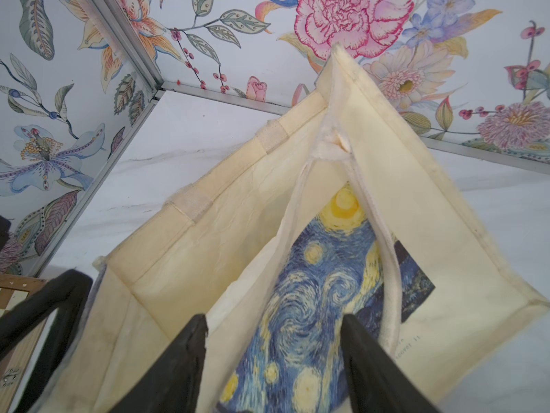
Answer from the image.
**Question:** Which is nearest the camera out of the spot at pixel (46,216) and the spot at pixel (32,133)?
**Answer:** The spot at pixel (32,133).

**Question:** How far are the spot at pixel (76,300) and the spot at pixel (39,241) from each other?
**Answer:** 49.4 centimetres.

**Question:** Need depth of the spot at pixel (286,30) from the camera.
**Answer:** 35.5 centimetres.

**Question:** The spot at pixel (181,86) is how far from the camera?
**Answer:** 53.9 centimetres.

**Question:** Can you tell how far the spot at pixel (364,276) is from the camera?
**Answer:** 21.2 centimetres.

